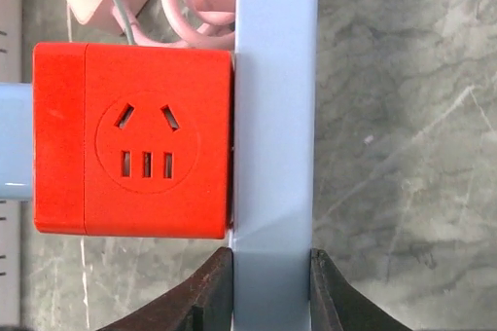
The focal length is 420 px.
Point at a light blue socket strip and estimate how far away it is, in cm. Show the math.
Pixel: (276, 6)
Edges: (234, 165), (312, 166)
Span in the image = sqrt((312 - 234)^2 + (166 - 165)^2) = 78 px
Real span: about 2.5 cm
Depth = focal length * real span / span in the image = 420 * 2.5 / 78 = 13.5 cm
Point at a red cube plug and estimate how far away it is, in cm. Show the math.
Pixel: (133, 101)
Edges: (35, 137), (229, 143)
Span in the image = sqrt((229 - 35)^2 + (143 - 137)^2) = 194 px
Real span: about 5.8 cm
Depth = focal length * real span / span in the image = 420 * 5.8 / 194 = 12.6 cm
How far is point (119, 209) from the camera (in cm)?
12.8
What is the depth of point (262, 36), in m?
0.13
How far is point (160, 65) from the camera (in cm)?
12.3
